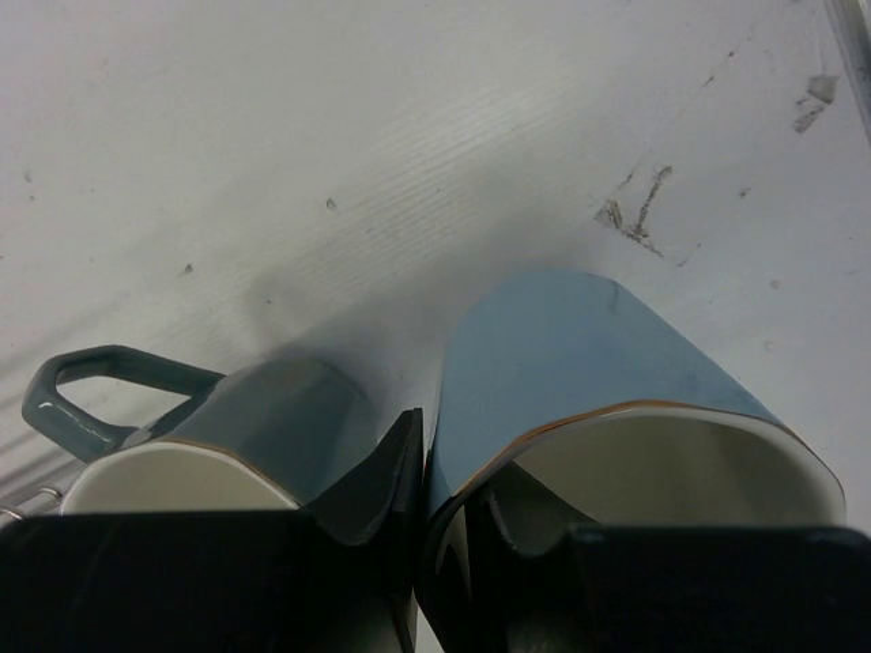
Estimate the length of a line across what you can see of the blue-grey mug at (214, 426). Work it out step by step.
Physical size ≈ 12.3 cm
Edge pixels: (39, 430), (375, 424)
Size in the image = √((375 − 39)² + (430 − 424)²) = 336 px
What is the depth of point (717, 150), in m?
0.21
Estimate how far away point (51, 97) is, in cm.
22.6
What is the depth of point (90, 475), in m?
0.15
